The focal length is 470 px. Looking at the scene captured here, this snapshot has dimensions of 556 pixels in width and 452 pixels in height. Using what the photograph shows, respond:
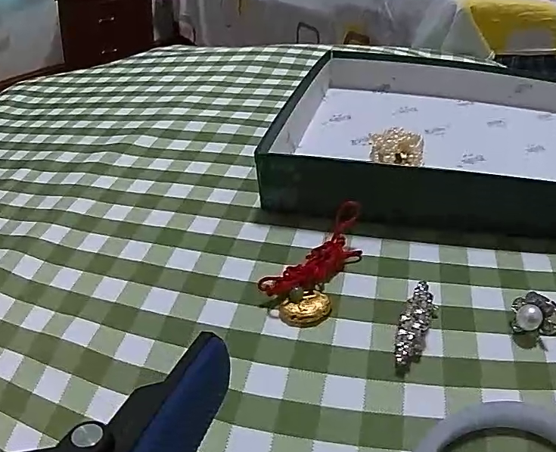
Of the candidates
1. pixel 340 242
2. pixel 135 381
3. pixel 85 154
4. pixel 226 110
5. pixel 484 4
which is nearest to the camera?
pixel 135 381

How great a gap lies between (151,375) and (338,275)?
9.3cm

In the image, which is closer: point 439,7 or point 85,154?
point 85,154

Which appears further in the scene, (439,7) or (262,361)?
(439,7)

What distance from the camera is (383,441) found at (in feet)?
0.460

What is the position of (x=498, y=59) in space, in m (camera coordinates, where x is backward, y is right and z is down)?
(-0.570, 0.300, -0.237)

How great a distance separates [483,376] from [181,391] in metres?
0.116

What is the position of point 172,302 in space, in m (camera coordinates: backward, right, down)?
(-0.201, -0.047, 0.033)

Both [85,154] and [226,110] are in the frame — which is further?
[226,110]

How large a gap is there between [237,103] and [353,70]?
106 mm

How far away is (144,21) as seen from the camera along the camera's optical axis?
1.947m

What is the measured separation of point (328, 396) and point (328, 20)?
0.779 meters

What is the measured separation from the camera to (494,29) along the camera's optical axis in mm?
543

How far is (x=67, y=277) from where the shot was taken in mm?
218

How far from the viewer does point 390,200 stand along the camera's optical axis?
0.226m

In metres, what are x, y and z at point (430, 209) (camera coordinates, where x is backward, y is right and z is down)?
(-0.223, 0.076, -0.008)

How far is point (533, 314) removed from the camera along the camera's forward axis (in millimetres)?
161

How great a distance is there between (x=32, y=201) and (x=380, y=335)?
234 millimetres

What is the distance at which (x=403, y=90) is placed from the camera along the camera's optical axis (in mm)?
389

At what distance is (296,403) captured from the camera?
6.14 inches

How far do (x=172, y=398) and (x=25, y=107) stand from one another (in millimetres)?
451

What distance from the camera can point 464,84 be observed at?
14.58 inches

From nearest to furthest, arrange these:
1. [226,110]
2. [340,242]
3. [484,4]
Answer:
[340,242]
[226,110]
[484,4]
